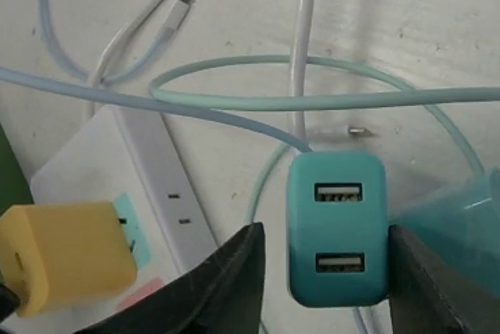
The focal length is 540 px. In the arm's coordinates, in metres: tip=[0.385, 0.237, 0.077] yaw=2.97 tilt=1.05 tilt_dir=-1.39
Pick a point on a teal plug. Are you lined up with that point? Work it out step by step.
Teal plug: pixel (336, 224)
Where the gripper would land, going straight down: (324, 238)
Gap right in the picture ≈ 0.011 m
Gap up in the picture ≈ 0.004 m
Picture right, in the arm's axes = (cos(yaw), sin(yaw)) = (cos(2.97), sin(2.97)) = (-0.985, 0.171)
Picture up, in the arm's axes = (-sin(yaw), cos(yaw)) = (-0.171, -0.985)
Move = gap right × picture right + gap up × picture up = 0.011 × (-0.985, 0.171) + 0.004 × (-0.171, -0.985) = (-0.012, -0.002) m
Goal = tip + move = (0.385, 0.237) + (-0.012, -0.002) = (0.373, 0.235) m
Distance to move = √((-0.012)² + (-0.002)²) = 0.012 m
Lined up (within 0.02 m)? 0.012 < 0.02, so yes
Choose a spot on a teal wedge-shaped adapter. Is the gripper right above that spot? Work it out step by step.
Teal wedge-shaped adapter: pixel (480, 239)
Where the gripper would land, going straight down: (324, 238)
Gap right in the picture ≈ 0.036 m
Gap up in the picture ≈ -0.001 m
Picture right, in the arm's axes = (cos(yaw), sin(yaw)) = (cos(2.97), sin(2.97)) = (-0.985, 0.171)
Picture up, in the arm's axes = (-sin(yaw), cos(yaw)) = (-0.171, -0.985)
Move = gap right × picture right + gap up × picture up = 0.036 × (-0.985, 0.171) + (-0.001) × (-0.171, -0.985) = (-0.035, 0.007) m
Goal = tip + move = (0.385, 0.237) + (-0.035, 0.007) = (0.350, 0.244) m
Distance to move = √((-0.035)² + 0.007²) = 0.036 m
Lined up (within 0.02 m)? 0.036 ≥ 0.02, so no
